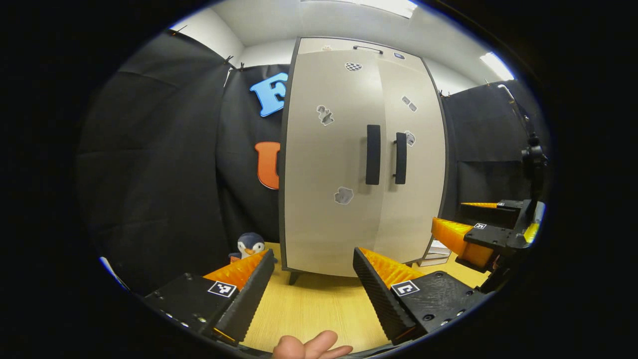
Q1. Estimate the distance from the camera to the point at x=288, y=126. Answer in centimeters. Format: JSON
A1. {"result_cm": 37.0}

Q2. Give the pixel coordinates of the beige shoe cabinet. Format: JSON
A2. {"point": [359, 164]}

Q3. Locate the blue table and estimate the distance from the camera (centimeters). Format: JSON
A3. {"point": null, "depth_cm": null}

Q4. Find a plush penguin and give the pixel. Format: JSON
A4. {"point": [249, 246]}

